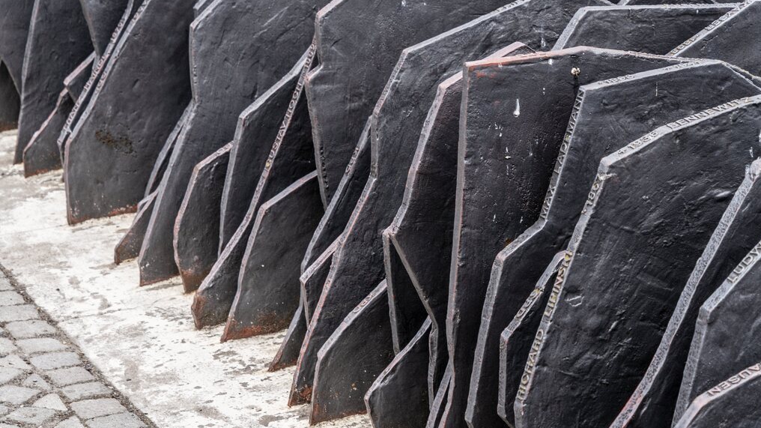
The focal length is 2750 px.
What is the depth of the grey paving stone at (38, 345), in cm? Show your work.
Edge pixels: (20, 349), (65, 345)
Physical size ~ 14.8 cm
Size in the image = sqrt((65 - 20)**2 + (349 - 345)**2) = 45 px
Depth = focal length * physical size / size in the image = 2750 * 14.8 / 45 = 904.4 cm
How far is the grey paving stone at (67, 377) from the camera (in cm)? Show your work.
Edge pixels: (50, 379), (89, 372)
Physical size ~ 12.5 cm
Size in the image = sqrt((89 - 50)**2 + (379 - 372)**2) = 40 px
Depth = focal length * physical size / size in the image = 2750 * 12.5 / 40 = 859.4 cm
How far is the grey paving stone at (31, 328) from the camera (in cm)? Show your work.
Edge pixels: (7, 330), (54, 327)
Physical size ~ 15.9 cm
Size in the image = sqrt((54 - 7)**2 + (330 - 327)**2) = 47 px
Depth = focal length * physical size / size in the image = 2750 * 15.9 / 47 = 930.3 cm
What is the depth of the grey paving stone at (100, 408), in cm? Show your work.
Edge pixels: (74, 411), (121, 404)
Physical size ~ 14.1 cm
Size in the image = sqrt((121 - 74)**2 + (411 - 404)**2) = 48 px
Depth = focal length * physical size / size in the image = 2750 * 14.1 / 48 = 807.8 cm
